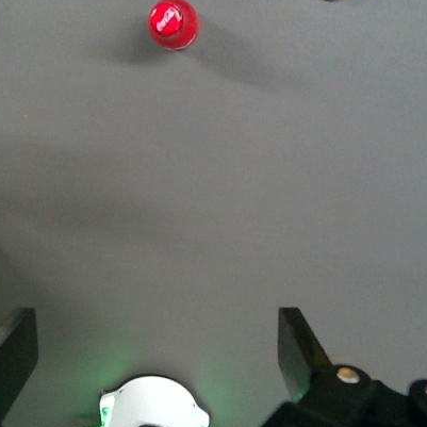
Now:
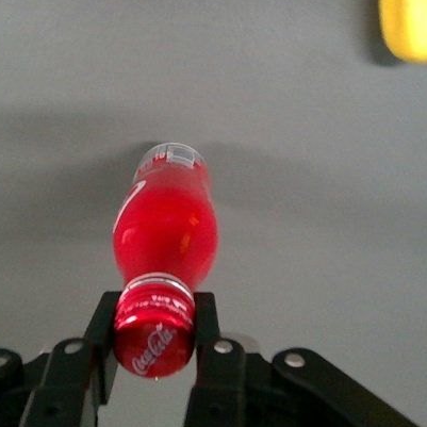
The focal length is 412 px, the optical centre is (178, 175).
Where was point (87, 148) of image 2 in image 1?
[124, 25]
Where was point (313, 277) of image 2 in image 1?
[261, 144]
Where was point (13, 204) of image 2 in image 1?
[67, 57]
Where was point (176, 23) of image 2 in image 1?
out of view
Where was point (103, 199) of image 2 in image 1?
[128, 63]
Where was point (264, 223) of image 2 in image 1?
[232, 97]
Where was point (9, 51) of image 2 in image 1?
out of view
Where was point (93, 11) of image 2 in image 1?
out of view
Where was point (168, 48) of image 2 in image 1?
out of view
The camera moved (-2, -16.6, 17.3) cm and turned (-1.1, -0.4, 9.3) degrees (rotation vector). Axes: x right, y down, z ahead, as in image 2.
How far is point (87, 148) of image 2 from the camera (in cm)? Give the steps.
Same point in image 1: (124, 25)
Lens distortion: small
Corrected for the turn = (124, 25) rotated by (1.1, 0.4, -9.3) degrees = (102, 27)
Disparity in y = 27 - 148 = -121 px
Pixels from centre = 27 - 175 = -148 px
Depth = (focal length * move down - pixels from centre * move ahead) / disparity = (412 * (-16.6) - (-148) * 17.3) / (-121) = (-6839.2 - (-2560.4)) / (-121) = -4278.8 / (-121) = 35.4 cm
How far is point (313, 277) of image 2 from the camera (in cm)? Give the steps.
Same point in image 1: (261, 144)
Lens distortion: small
Corrected for the turn = (261, 144) rotated by (1.1, 0.4, -9.3) degrees = (257, 123)
Disparity in y = 123 - 277 = -154 px
Pixels from centre = 123 - 175 = -52 px
Depth = (focal length * move down - pixels from centre * move ahead) / disparity = (412 * (-16.6) - (-52) * 17.3) / (-154) = (-6839.2 - (-899.6)) / (-154) = -5939.6 / (-154) = 38.6 cm
